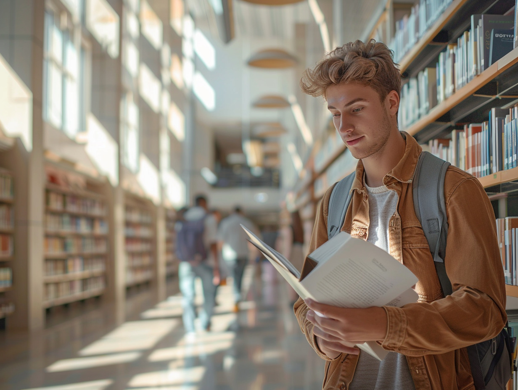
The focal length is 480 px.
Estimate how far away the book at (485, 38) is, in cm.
202.1
